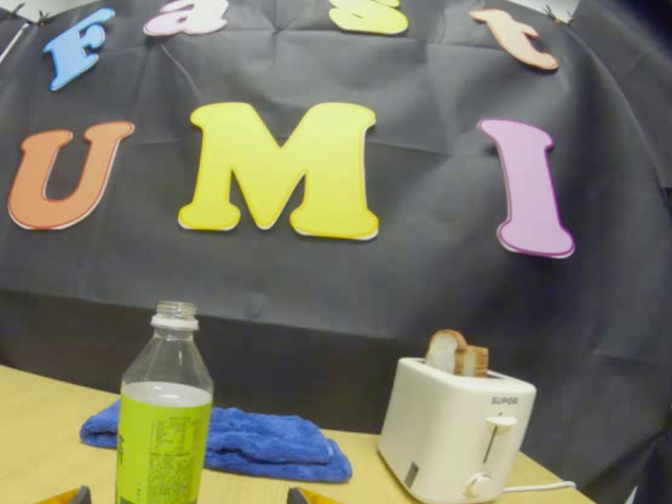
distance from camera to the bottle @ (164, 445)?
Somewhere near 7.0 inches.
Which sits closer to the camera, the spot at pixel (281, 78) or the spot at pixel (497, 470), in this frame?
Pretty sure it's the spot at pixel (497, 470).
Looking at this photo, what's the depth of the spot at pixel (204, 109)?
Looks like 29.0 inches.
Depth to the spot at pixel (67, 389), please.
The depth is 21.2 inches.
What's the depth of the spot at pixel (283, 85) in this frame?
The camera is 30.1 inches from the spot at pixel (283, 85).
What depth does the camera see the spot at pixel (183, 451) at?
Roughly 7.2 inches from the viewpoint.
